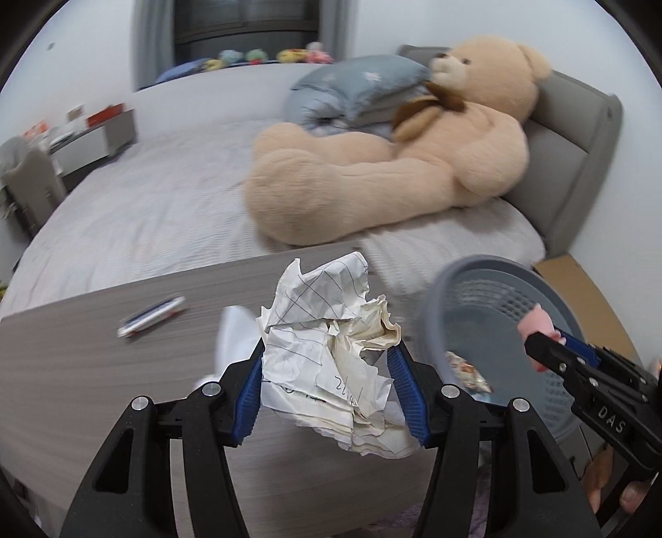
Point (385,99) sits 85.1 centimeters from the camera.
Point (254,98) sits 126.5 centimeters from the camera.
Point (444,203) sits 56.9 centimeters from the camera.
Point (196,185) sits 66.7 centimeters from the camera.
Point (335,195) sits 40.6 centimeters from the camera.
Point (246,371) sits 8.4 centimeters from the camera.
